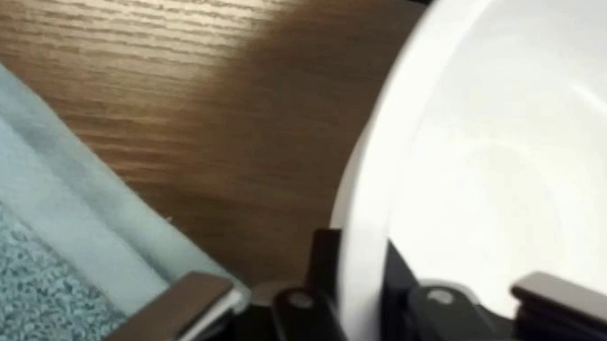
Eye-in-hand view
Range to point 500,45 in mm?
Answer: 199 millimetres
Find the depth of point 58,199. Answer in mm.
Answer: 150 millimetres
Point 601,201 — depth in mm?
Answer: 233 millimetres
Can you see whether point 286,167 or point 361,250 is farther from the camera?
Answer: Point 286,167
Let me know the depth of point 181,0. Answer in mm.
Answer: 184 millimetres
